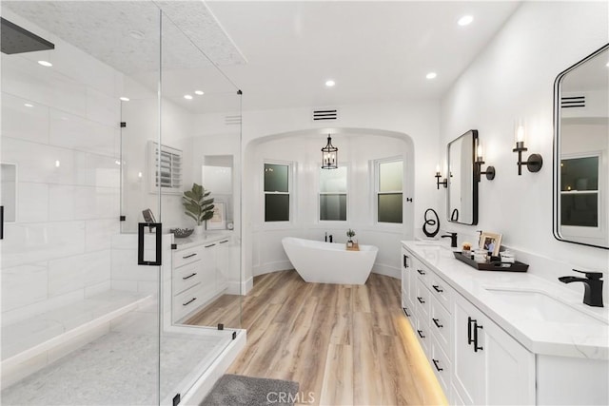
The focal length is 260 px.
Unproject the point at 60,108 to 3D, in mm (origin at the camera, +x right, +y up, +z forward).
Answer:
(-2076, 801, 2195)

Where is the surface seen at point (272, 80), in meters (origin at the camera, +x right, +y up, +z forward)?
(-0.38, 1.47, 3.09)

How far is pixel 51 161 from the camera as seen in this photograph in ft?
7.00

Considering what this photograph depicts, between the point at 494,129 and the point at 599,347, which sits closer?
the point at 599,347

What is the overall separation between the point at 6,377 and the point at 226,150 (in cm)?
249

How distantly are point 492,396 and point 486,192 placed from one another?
179cm

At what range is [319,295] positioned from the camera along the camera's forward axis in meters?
3.88

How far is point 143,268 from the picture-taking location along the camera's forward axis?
257cm

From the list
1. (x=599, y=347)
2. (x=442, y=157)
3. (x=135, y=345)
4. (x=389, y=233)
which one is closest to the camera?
(x=599, y=347)

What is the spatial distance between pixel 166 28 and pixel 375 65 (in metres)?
1.97

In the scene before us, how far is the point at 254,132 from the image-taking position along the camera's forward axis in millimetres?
4066

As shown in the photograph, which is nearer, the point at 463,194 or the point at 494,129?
the point at 494,129

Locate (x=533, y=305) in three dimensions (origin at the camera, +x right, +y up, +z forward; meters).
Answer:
(1.25, -0.56, 1.41)

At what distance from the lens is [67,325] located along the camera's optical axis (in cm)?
203

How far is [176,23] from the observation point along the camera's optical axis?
78.0 inches

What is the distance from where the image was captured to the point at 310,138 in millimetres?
5473

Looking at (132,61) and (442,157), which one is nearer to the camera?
(132,61)

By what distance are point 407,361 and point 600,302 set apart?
57.7 inches

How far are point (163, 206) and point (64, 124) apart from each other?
3.57ft

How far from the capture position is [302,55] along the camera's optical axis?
2.57 meters

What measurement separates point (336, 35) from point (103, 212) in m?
2.77

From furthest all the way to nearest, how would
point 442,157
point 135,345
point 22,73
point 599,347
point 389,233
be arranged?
point 389,233 → point 442,157 → point 135,345 → point 22,73 → point 599,347

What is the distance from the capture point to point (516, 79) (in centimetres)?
195
